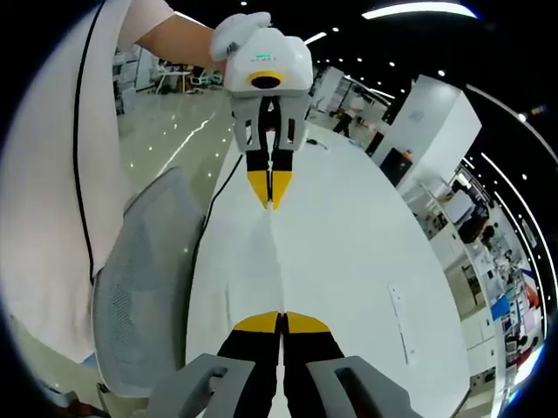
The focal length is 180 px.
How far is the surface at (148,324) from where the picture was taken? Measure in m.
The camera is 0.204 m from the surface at (148,324).

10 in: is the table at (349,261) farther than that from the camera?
Yep

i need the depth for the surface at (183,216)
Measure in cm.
The surface at (183,216) sits about 39.6 cm away.

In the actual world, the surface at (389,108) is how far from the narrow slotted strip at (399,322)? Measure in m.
That's roughly 3.835 m.

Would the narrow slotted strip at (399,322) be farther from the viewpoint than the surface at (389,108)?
Nope

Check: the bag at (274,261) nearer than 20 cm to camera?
Nope

